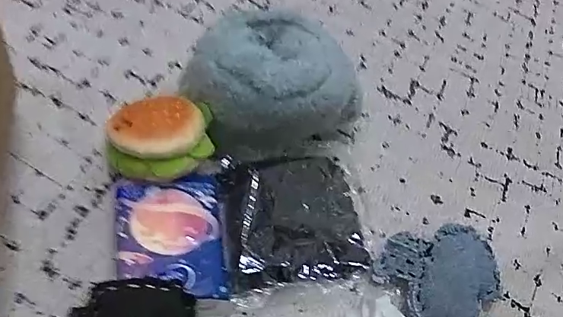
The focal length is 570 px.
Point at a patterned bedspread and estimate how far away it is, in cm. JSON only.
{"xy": [509, 117], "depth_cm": 36.9}
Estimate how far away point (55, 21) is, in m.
0.354
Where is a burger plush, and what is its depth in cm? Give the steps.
Pixel: (158, 138)
Edges: (106, 146), (206, 132)
Span in pixels = √((206 - 106)² + (146 - 132)²) = 101 px
True span ≈ 5.0 cm
Depth = focal length · true span / span in pixels = 570 · 5.0 / 101 = 28.2 cm
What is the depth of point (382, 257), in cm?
27.5
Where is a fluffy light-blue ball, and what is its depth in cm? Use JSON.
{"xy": [272, 76], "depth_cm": 26.9}
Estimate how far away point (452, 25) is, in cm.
42.8
